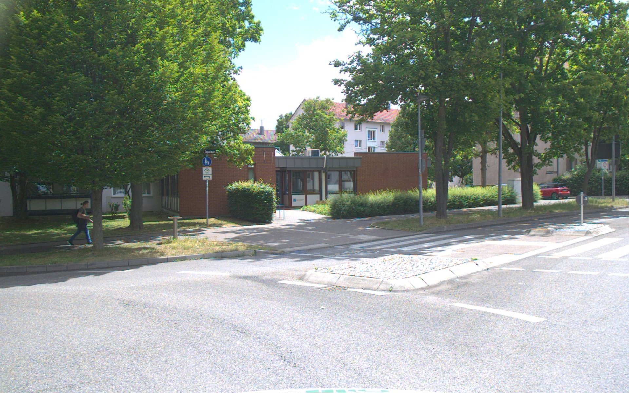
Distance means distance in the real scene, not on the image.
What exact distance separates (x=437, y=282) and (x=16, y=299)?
7592 millimetres

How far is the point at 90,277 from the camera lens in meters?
12.3

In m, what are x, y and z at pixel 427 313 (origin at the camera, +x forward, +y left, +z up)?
(6.93, -1.41, -1.50)

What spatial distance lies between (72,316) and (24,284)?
4851mm

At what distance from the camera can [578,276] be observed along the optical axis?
9.35 meters

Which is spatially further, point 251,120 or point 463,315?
point 251,120

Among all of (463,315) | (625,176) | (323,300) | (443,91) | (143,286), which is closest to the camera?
(463,315)

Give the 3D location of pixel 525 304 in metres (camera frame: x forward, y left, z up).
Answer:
(7.20, -2.80, -1.44)

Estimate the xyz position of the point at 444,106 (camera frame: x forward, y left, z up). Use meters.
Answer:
(22.93, -5.43, 3.60)

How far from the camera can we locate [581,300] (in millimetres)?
7403

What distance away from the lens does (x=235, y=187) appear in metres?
27.4

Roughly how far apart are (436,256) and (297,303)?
620 cm

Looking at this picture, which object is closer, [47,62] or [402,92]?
[47,62]

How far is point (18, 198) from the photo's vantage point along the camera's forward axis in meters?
30.4

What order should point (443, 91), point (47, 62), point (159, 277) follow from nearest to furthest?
point (159, 277) → point (47, 62) → point (443, 91)

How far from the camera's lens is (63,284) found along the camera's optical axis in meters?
11.3

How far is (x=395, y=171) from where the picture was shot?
1472 inches

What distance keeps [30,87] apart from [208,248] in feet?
21.8

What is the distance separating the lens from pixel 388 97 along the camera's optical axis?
2346cm

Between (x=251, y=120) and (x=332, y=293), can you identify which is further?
(x=251, y=120)

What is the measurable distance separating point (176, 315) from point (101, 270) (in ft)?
23.3

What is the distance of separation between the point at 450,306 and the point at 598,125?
2770cm

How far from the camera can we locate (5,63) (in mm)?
13018
